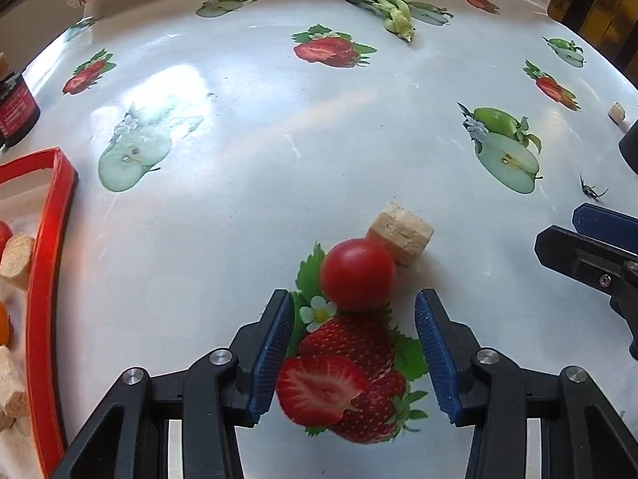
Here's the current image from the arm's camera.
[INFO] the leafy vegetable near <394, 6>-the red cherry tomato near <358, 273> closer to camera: the red cherry tomato
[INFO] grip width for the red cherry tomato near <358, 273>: 0.03 metres
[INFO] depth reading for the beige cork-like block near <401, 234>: 0.14 metres
